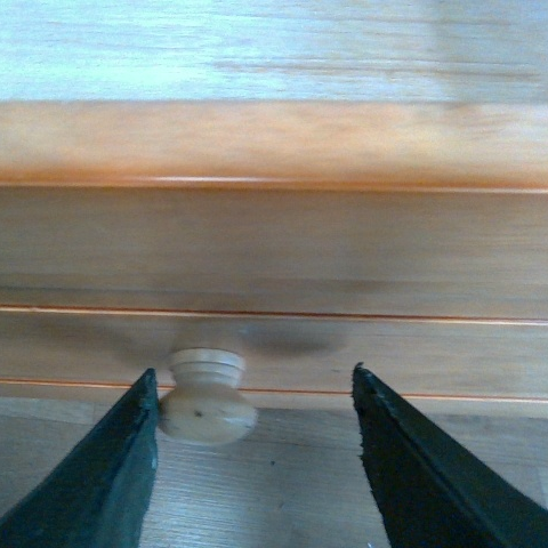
how far away is the round knob from the camera in this shot
1: 0.20 m
2: 0.09 m
3: 0.41 m
Answer:
2
